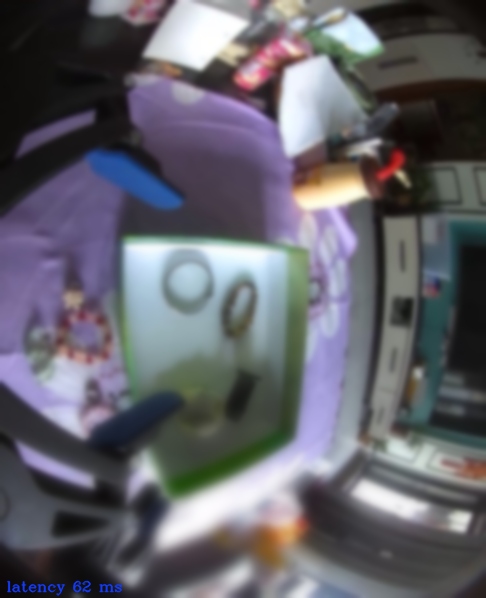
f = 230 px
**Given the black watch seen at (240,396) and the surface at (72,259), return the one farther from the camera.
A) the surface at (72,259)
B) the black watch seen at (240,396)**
B

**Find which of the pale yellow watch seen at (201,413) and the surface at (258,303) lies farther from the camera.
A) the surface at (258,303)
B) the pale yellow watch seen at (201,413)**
A

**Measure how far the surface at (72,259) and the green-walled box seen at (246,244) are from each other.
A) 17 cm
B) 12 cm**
A

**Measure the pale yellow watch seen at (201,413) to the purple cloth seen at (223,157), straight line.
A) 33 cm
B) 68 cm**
A

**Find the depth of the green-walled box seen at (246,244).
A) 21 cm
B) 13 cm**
A

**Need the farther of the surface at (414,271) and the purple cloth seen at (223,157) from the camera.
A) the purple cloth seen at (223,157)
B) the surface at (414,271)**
B

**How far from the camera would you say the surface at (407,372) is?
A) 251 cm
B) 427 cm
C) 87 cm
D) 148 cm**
D

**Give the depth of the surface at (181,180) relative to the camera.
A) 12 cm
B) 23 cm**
B

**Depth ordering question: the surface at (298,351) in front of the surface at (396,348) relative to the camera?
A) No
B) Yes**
B

